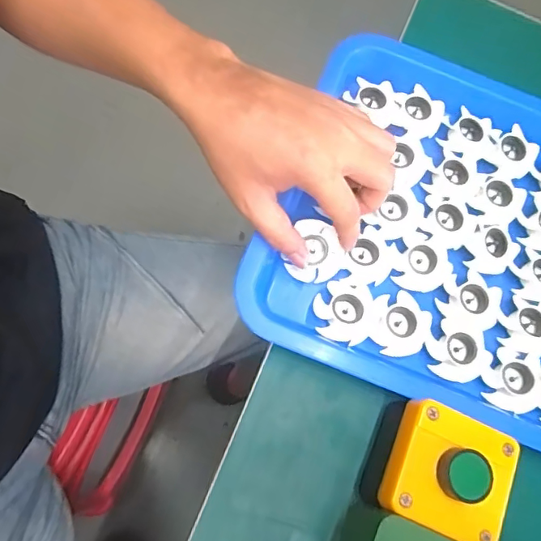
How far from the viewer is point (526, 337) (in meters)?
0.363

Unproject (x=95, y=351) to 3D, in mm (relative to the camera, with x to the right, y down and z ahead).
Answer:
(-177, 82, 510)

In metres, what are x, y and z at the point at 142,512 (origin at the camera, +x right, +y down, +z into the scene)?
(-0.256, 0.483, 1.006)

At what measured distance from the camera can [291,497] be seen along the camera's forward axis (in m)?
0.328

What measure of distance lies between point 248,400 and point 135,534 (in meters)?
0.797

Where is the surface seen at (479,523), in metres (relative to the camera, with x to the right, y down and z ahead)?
(0.119, 0.144, 0.288)

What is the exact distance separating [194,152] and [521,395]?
0.463 meters

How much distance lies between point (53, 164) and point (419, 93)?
0.468m

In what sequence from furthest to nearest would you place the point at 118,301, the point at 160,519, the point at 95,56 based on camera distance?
1. the point at 160,519
2. the point at 118,301
3. the point at 95,56

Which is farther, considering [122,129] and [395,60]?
[122,129]

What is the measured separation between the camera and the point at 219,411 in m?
1.141

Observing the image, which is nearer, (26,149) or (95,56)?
(95,56)

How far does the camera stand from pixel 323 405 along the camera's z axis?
0.352 metres

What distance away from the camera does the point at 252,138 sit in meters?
0.295

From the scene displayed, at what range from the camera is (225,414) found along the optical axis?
3.732 ft

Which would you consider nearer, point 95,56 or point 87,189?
point 95,56

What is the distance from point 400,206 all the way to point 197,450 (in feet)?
2.878

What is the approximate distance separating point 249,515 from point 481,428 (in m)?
0.155

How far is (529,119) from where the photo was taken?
1.333ft

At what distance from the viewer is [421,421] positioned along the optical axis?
29.7 centimetres

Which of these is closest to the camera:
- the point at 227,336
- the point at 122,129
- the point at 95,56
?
the point at 95,56

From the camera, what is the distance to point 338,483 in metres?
0.334

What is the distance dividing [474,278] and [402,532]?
0.188 metres
